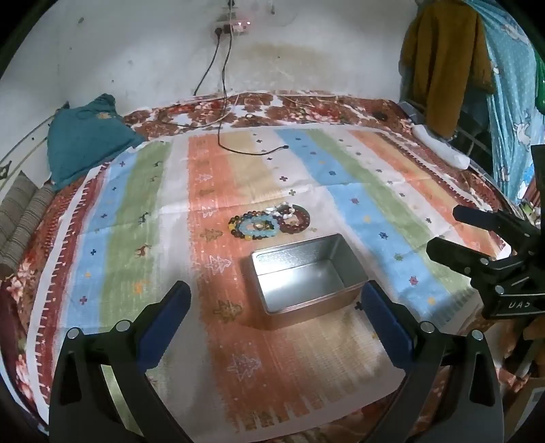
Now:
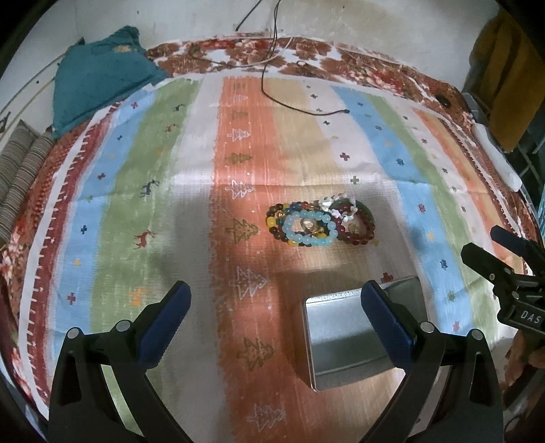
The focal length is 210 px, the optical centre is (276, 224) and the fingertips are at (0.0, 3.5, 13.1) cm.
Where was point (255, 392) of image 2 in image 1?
[231, 342]
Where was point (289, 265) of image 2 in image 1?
[246, 252]
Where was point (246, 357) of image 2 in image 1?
[221, 313]
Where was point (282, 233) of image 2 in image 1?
[239, 232]
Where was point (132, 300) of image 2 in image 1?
[135, 290]
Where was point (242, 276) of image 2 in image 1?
[213, 261]
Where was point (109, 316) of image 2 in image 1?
[116, 305]
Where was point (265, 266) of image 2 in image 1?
[229, 253]
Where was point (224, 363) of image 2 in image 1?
[204, 317]
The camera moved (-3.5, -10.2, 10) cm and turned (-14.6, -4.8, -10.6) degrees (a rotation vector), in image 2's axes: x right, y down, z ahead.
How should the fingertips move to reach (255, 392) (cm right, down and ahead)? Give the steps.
In image 1: (231, 342)
Lens distortion: too large to triangulate
Depth by eye ≈ 17.0 cm
Right of the camera ≈ -2.2 cm
Down from the camera ≈ 17.8 cm
From the fingertips = (right, down, depth) − fingertips = (-2.2, 17.8, 17.0) − (0.0, 3.5, 13.1) = (-2.2, 14.3, 3.9) cm
Between the fingers? no
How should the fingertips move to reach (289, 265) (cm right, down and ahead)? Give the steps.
In image 1: (246, 252)
Lens distortion: small
With the camera's turn undone = (246, 252) rotated by (14.6, 4.8, 10.6) degrees = (264, 194)
Parallax in y = 194 − 265 = -71 px
Pixels from centre = 194 − 224 = -30 px
Depth = (focal length × move down − pixels from centre × move ahead) ÷ parallax = (210 × (-10.2) − (-30) × 10) ÷ (-71) = (-2142 − (-300)) ÷ (-71) = -1842 ÷ (-71) = 25.9 cm
Right of the camera = (x − centre x) × depth ÷ focal length = (289 − 276) × 25.9 ÷ 210 = 1.6 cm
Down from the camera = (y − centre y) × depth ÷ focal length = (265 − 224) × 25.9 ÷ 210 = 5.1 cm
From the fingertips = (right, down, depth) − fingertips = (1.6, 5.1, 25.9) − (0.0, 3.5, 13.1) = (1.6, 1.6, 12.8) cm
Between the fingers? no
